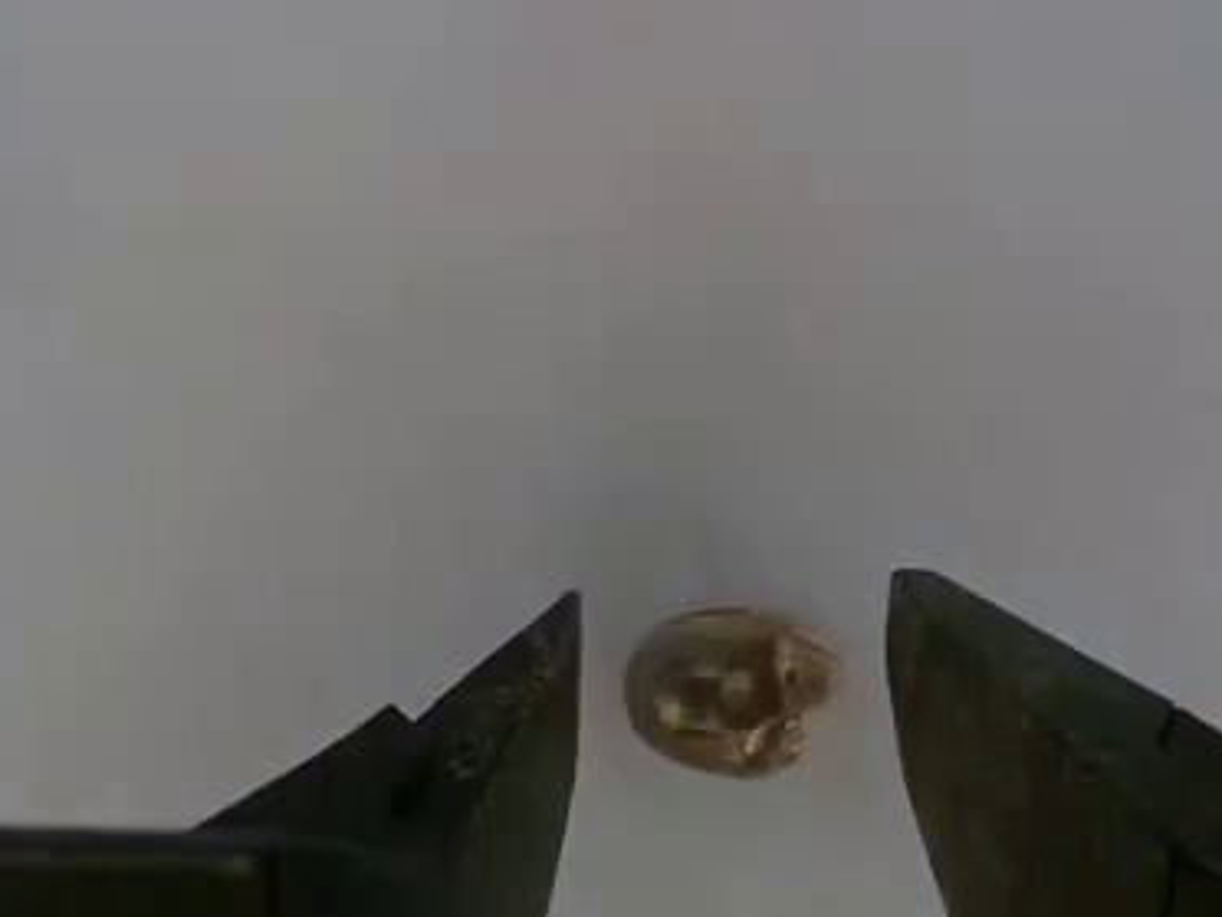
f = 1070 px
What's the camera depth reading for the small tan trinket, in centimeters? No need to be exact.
12

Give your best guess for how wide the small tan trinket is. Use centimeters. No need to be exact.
2

